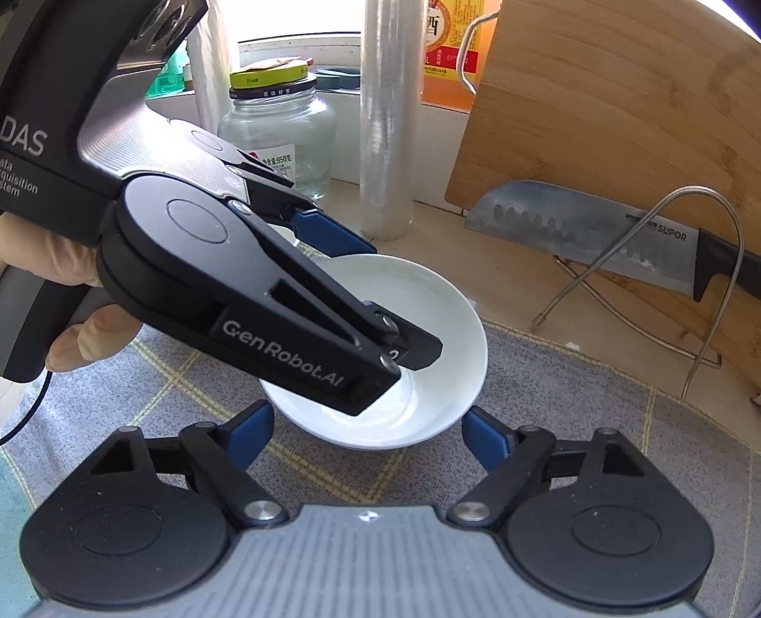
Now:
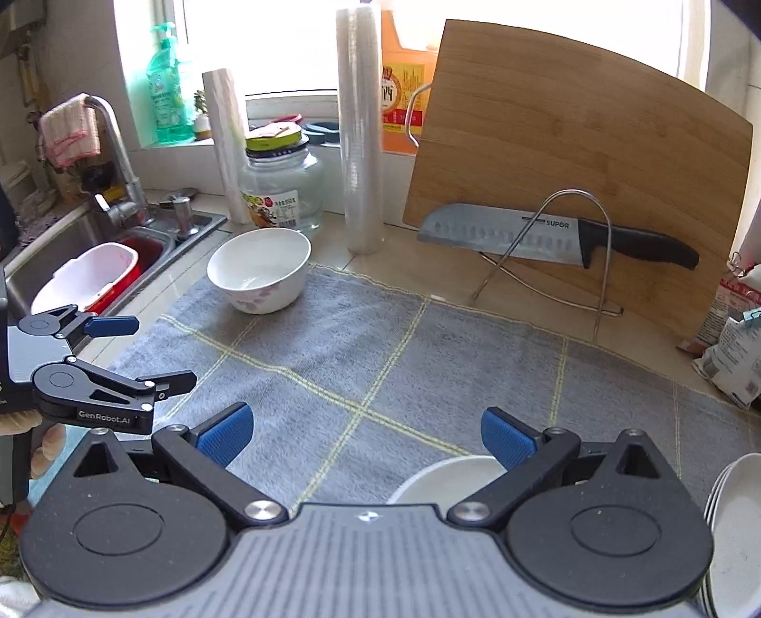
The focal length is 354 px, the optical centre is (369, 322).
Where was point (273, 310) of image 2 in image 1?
hidden
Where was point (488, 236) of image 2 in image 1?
[571, 236]
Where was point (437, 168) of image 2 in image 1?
[504, 125]
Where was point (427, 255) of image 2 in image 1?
[471, 250]
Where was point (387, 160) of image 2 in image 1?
[427, 115]
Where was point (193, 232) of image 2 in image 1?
hidden
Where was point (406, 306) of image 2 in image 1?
hidden
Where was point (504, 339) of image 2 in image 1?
[579, 391]
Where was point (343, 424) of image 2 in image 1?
hidden
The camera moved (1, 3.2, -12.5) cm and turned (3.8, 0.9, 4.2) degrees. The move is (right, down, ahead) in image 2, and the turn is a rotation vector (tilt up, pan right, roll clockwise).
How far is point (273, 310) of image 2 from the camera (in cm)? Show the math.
Same point in image 1: hidden, so can't triangulate
Estimated depth ≈ 34.8 cm
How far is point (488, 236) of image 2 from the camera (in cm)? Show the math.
Same point in image 1: (571, 236)
Lens distortion: too large to triangulate
Estimated depth ≈ 33.4 cm
